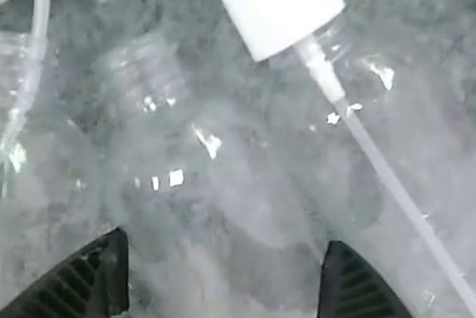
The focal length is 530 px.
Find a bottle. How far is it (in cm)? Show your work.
Pixel: (392, 160)
Opposite edges: (295, 163), (439, 77)
Size in pixels = sqrt((439 - 295)**2 + (163 - 77)**2) = 168 px
Actual size ~ 4.7 cm
Depth = focal length * actual size / size in pixels = 530 * 4.7 / 168 = 14.8 cm
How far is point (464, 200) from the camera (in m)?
0.16
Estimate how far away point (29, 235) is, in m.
0.15
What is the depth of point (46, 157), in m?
0.14
